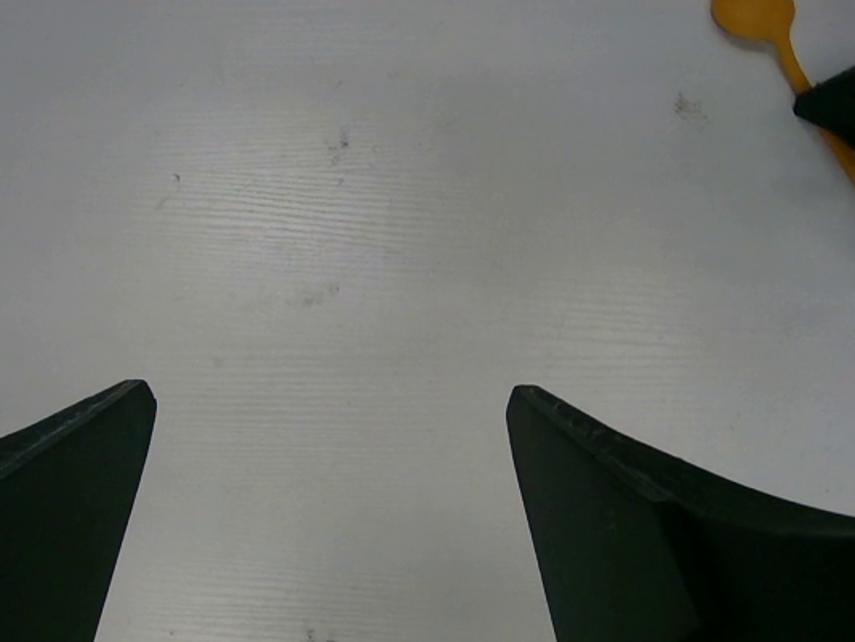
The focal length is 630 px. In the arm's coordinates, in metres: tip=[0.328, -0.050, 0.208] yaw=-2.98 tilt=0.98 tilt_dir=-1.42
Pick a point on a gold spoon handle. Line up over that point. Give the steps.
Gold spoon handle: at (847, 159)
Going straight down, the gripper lands at: (339, 392)
Error right in the image ≈ 0.279 m
Error up in the image ≈ 0.128 m
Image right, in the arm's axes = (cos(yaw), sin(yaw)) = (cos(-2.98), sin(-2.98)) = (-0.987, -0.161)
Image up, in the arm's axes = (-sin(yaw), cos(yaw)) = (0.161, -0.987)
Move = error right · image right + error up · image up = 0.279 · (-0.987, -0.161) + 0.128 · (0.161, -0.987) = (-0.255, -0.171) m
Goal = tip + move = (0.328, -0.050) + (-0.255, -0.171) = (0.073, -0.221) m
Length of the move = √((-0.255)² + (-0.171)²) = 0.307 m
Lined up to begin with (within 0.02 m)? 0.307 ≥ 0.02, so no
